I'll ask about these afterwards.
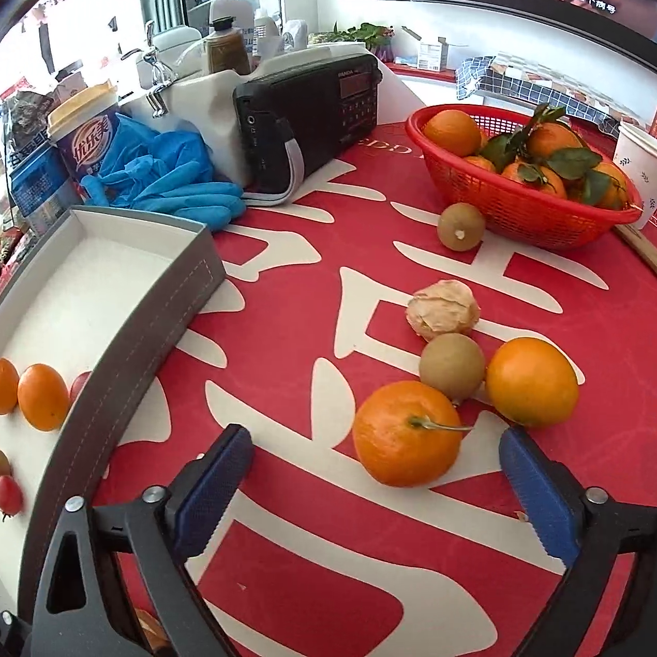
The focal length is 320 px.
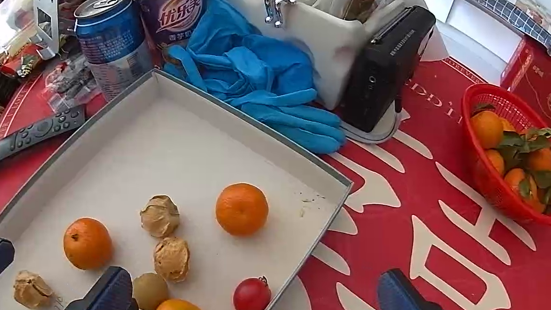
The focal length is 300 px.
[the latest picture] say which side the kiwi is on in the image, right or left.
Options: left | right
left
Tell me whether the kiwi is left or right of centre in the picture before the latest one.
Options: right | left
right
